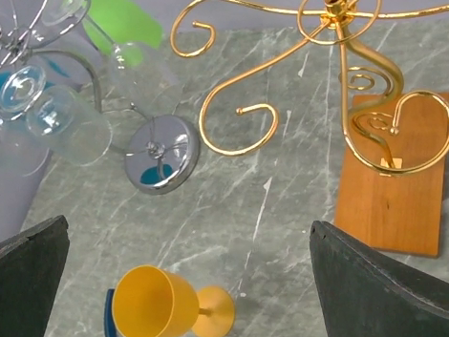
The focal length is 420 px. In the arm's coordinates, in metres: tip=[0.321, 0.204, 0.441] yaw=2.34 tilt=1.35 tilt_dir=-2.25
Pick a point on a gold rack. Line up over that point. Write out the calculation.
Gold rack: at (339, 14)
Spot straight below the gripper: (376, 329)
Offset right in the image ~ 0.055 m, ignoring height (the point only appears left of the landing spot because of the viewpoint)
Offset up in the image ~ 0.173 m
Image right, in the arm's axes = (cos(yaw), sin(yaw)) = (cos(2.34), sin(2.34)) = (-0.696, 0.718)
Image up, in the arm's axes = (-sin(yaw), cos(yaw)) = (-0.718, -0.696)
Move = offset right * image right + offset up * image up = 0.055 * (-0.696, 0.718) + 0.173 * (-0.718, -0.696) = (-0.162, -0.081) m
New position = tip + move = (0.321, 0.204) + (-0.162, -0.081) = (0.159, 0.123) m
Length of the move = sqrt((-0.162)**2 + (-0.081)**2) = 0.181 m
Already lined up (within 0.02 m)? 0.181 >= 0.02, so no
